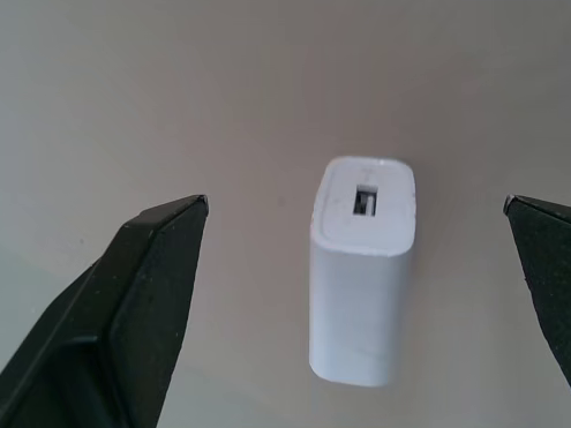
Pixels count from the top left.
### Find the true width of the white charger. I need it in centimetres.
around 2.3 cm

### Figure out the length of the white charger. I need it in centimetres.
around 6.0 cm

